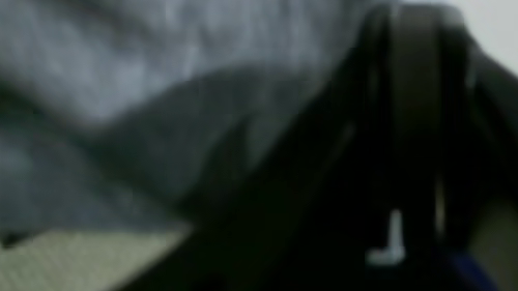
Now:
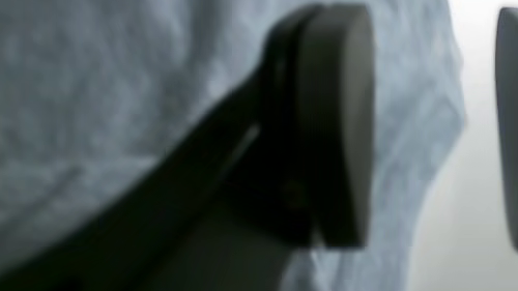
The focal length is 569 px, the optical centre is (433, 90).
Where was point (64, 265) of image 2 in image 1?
on the gripper
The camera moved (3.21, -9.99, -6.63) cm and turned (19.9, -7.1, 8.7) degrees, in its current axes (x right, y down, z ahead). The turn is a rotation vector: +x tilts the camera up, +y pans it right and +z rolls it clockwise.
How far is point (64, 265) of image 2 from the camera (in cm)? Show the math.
Same point in image 1: it moves with the camera, so can't triangulate
Depth: about 5.9 cm
